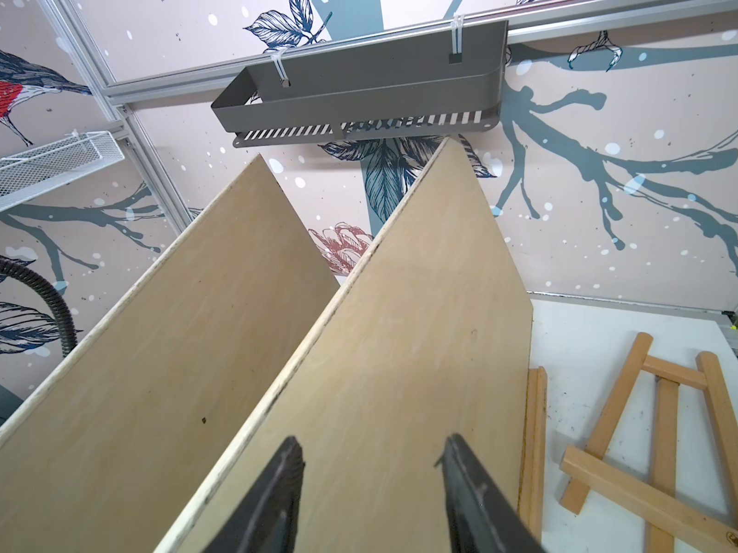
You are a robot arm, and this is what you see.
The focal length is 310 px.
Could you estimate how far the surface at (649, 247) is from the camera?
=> Around 0.507 m.
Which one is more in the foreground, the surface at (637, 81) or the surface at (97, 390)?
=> The surface at (97, 390), I think.
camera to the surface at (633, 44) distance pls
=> I'd say 0.379 m.
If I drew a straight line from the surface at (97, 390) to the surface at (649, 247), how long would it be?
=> Roughly 0.713 m in a straight line.
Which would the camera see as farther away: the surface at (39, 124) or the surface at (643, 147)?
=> The surface at (39, 124), I'd say.
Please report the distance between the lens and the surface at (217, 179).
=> 0.759 m or so.
